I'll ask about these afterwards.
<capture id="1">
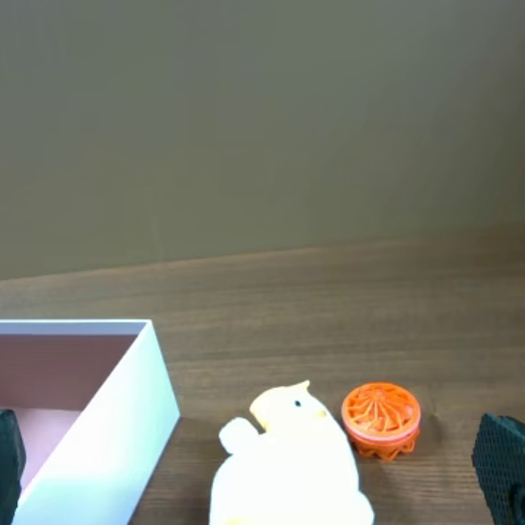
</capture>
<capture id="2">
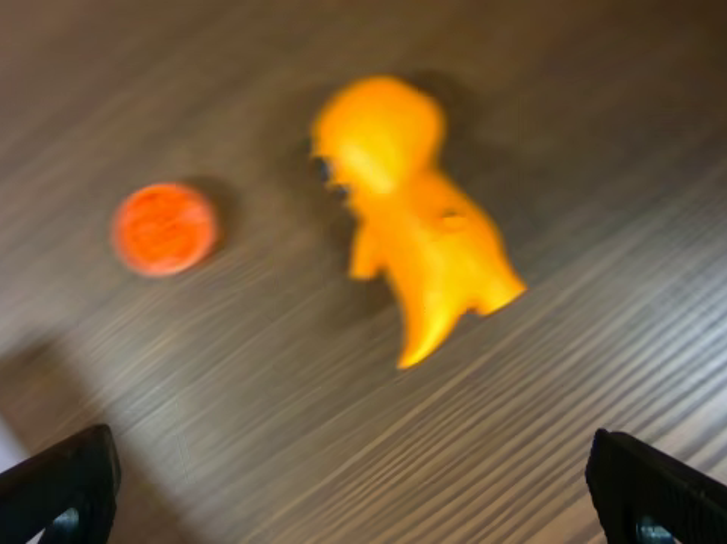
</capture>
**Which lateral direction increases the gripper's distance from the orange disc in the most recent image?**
Right.

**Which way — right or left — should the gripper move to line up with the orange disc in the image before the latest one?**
Right.

